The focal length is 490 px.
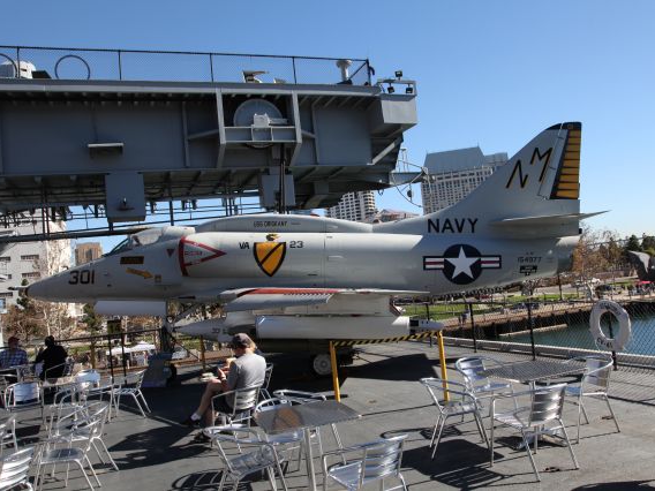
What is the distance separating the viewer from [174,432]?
798 cm

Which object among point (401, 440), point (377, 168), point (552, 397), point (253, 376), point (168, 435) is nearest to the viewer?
point (401, 440)

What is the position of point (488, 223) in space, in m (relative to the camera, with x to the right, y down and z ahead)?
(4.25, -0.59, 13.04)

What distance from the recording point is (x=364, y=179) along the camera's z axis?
17.9m

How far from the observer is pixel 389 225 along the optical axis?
12754mm

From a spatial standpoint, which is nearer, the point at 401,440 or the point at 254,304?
the point at 401,440

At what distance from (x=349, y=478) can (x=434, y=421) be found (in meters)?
3.95

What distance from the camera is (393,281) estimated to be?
12.2 meters

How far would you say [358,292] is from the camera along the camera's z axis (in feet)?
34.9

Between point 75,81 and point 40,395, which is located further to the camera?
point 75,81

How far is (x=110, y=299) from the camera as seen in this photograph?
12.4m

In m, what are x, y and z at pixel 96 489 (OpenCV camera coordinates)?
(-2.70, 2.85, 5.78)

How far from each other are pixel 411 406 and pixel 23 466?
19.2 feet

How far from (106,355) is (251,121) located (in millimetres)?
23698

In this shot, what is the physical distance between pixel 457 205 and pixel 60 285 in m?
10.4

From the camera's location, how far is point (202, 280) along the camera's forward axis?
12.1 metres

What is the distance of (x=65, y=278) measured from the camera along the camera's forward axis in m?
12.5

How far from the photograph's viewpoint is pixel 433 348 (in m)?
14.7

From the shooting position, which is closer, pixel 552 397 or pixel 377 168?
pixel 552 397

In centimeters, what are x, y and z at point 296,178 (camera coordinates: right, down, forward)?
(-109, -241, 1767)

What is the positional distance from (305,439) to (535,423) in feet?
8.27

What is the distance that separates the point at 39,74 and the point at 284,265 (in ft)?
29.3

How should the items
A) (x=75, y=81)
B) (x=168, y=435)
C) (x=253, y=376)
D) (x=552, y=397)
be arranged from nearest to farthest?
(x=552, y=397) < (x=253, y=376) < (x=168, y=435) < (x=75, y=81)
